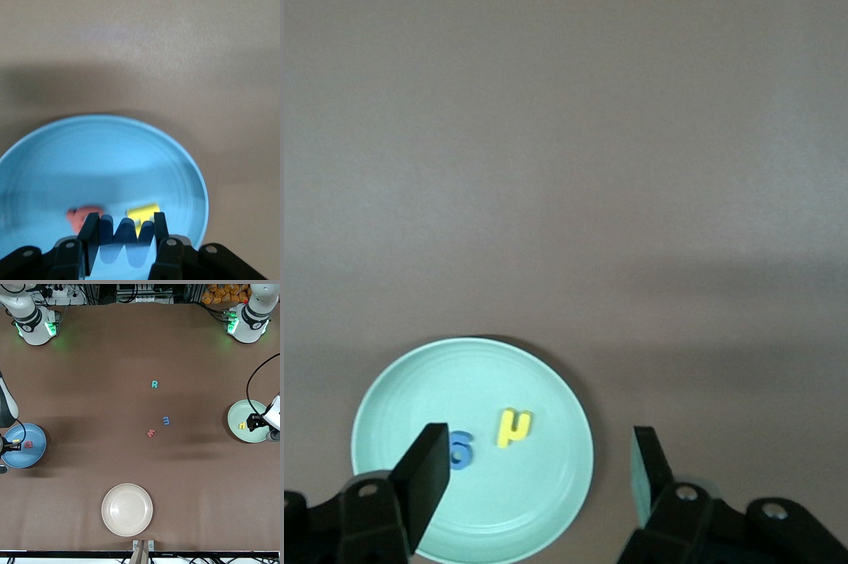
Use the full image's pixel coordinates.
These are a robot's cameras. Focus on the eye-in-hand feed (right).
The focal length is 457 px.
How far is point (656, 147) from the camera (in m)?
0.37
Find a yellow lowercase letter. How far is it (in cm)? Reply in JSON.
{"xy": [515, 427], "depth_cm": 39.1}
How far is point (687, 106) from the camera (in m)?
0.37
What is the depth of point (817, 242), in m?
0.38
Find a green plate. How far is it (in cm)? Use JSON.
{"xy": [484, 376], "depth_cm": 38.8}
